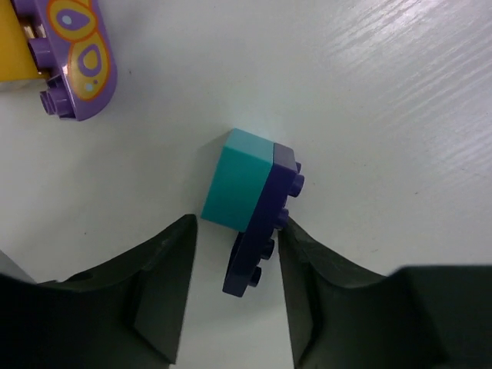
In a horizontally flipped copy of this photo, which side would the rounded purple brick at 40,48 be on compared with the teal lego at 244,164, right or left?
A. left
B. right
B
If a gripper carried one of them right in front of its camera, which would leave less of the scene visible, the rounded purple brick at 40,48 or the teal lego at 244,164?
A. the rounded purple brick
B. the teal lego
B
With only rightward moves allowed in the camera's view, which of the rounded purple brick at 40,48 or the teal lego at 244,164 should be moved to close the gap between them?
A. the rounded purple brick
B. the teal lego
A
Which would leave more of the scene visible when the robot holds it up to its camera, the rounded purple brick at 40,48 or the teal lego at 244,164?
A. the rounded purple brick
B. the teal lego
A
